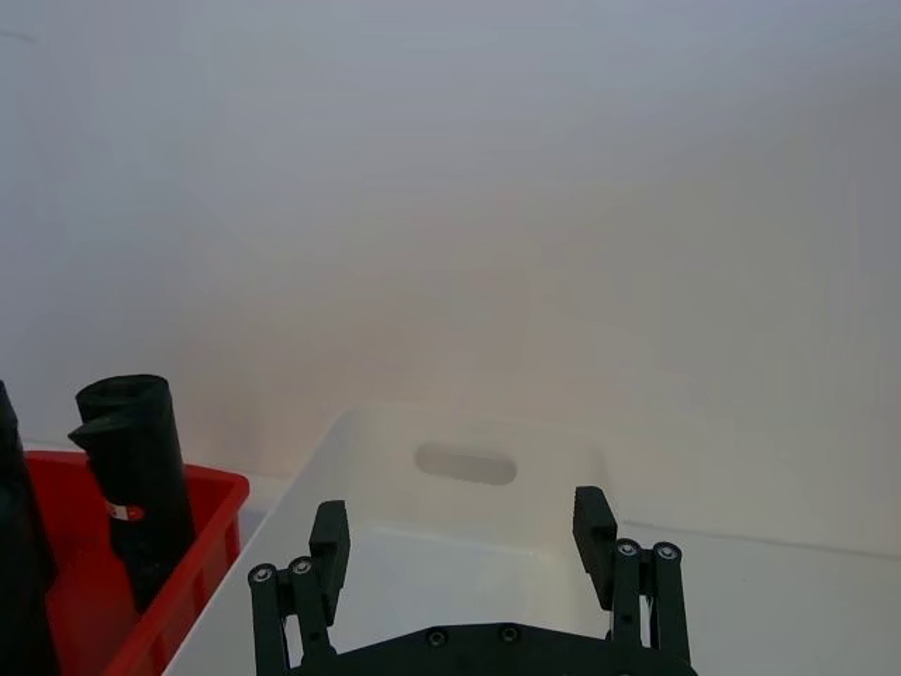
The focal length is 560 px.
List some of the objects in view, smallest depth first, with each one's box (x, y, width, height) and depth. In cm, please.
- black plastic bag roll: [69, 375, 125, 236]; 30.3 cm
- red plastic bin: [27, 451, 222, 225]; 35.6 cm
- white plastic bin: [189, 404, 421, 272]; 43.9 cm

